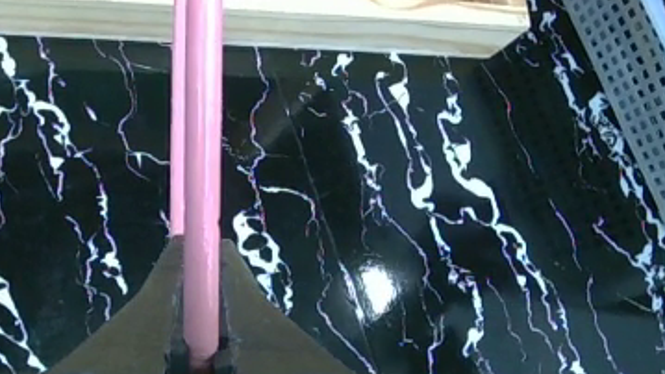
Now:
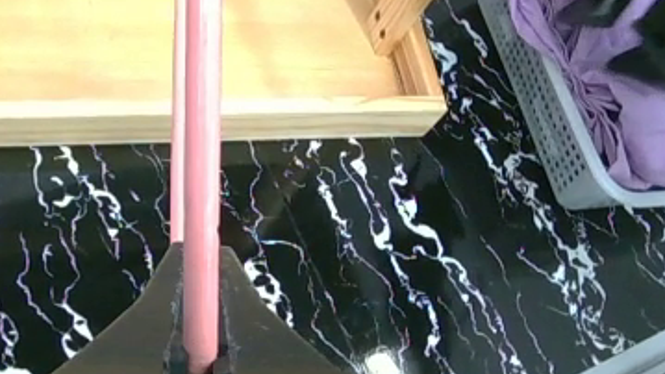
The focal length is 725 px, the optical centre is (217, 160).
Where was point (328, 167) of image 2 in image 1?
[359, 92]
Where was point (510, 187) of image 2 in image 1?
[593, 136]
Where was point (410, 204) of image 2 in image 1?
[462, 150]
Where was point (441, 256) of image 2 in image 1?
[496, 223]
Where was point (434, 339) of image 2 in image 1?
[476, 334]
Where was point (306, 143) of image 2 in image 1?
[332, 56]
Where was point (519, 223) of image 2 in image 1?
[600, 185]
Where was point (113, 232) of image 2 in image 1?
[57, 162]
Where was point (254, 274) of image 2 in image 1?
[247, 234]
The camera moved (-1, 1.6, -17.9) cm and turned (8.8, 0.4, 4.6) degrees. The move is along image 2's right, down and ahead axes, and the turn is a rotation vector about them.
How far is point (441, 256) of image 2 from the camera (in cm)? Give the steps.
Match in image 1: (496, 223)
Lens distortion: small
With the camera's turn undone = (496, 223) rotated by (-8.8, -0.4, -4.6) degrees = (505, 314)
Disparity in x = 505 - 441 = 64 px
Pixels from centre = 505 - 217 = 288 px
Depth = (focal length × move right - pixels from centre × move ahead) / disparity = (725 × (-1) - 288 × (-17.9)) / 64 = (-725 - (-5155.2)) / 64 = 4430.2 / 64 = 69.2 cm
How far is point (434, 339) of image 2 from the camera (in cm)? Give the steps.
Match in image 1: (476, 334)
Lens distortion: small
With the camera's turn undone = (476, 334) rotated by (-8.8, -0.4, -4.6) degrees = (501, 434)
Disparity in y = 434 - 339 = 95 px
Pixels from centre = 434 - 160 = 274 px
Depth = (focal length × move down - pixels from centre × move ahead) / disparity = (725 × 1.6 - 274 × (-17.9)) / 95 = (1160 - (-4904.6)) / 95 = 6064.6 / 95 = 63.8 cm
